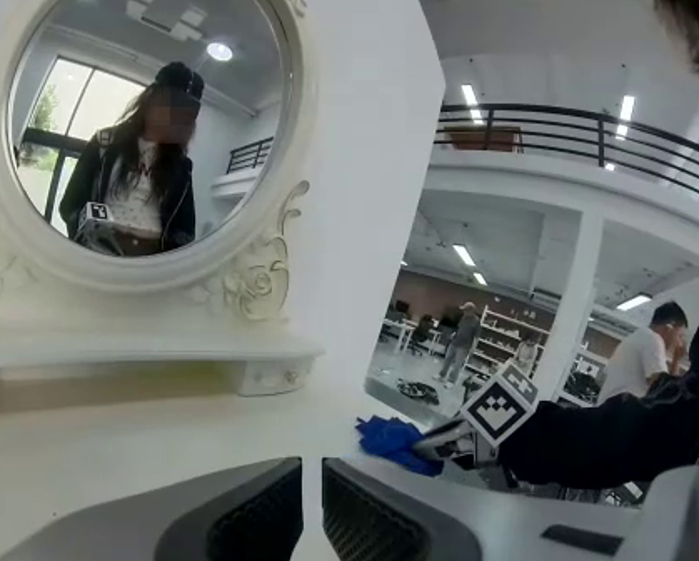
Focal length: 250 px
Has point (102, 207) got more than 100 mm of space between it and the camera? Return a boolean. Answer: true
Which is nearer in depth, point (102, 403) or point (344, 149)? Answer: It looks like point (102, 403) is nearer.
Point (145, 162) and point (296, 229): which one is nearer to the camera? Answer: Point (145, 162), it seems.
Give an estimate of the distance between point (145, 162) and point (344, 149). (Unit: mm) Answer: Looks like 426 mm.
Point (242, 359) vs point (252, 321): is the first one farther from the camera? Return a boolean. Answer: false
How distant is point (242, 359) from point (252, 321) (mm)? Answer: Just about 140 mm.
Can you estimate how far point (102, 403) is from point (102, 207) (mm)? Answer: Around 277 mm, point to point.
